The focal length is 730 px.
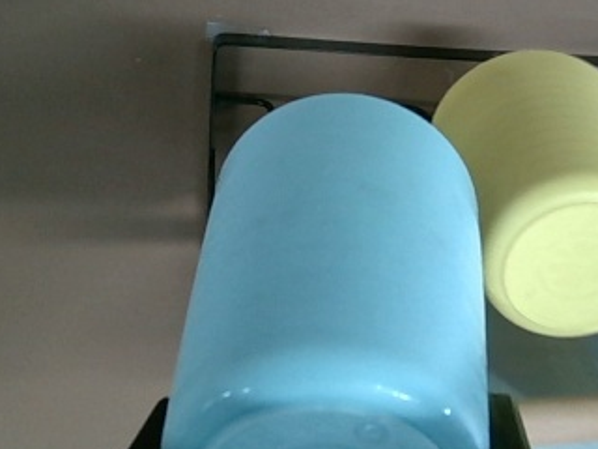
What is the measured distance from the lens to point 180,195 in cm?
35.8

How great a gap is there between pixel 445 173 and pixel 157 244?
22.6 cm

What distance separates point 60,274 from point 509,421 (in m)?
0.278

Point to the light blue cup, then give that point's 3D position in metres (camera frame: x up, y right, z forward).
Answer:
[331, 352], at (-0.020, 0.006, 0.120)

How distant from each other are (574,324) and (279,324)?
4.83 inches

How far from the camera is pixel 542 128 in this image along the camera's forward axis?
0.690 feet

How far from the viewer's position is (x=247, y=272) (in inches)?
5.54

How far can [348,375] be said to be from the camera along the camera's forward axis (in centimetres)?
11.8

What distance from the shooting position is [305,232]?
142 mm

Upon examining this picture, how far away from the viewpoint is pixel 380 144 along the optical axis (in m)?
0.166

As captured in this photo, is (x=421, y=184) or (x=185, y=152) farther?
(x=185, y=152)

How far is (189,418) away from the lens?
126 millimetres

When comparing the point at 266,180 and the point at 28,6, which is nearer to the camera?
the point at 266,180

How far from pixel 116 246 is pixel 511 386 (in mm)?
213

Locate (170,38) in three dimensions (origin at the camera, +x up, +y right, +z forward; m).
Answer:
(0.081, -0.055, 0.317)

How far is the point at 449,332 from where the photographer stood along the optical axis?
13.1cm

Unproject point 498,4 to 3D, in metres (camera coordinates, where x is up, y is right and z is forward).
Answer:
(0.103, 0.093, 0.325)

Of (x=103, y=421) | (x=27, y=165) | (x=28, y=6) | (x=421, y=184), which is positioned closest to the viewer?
(x=421, y=184)
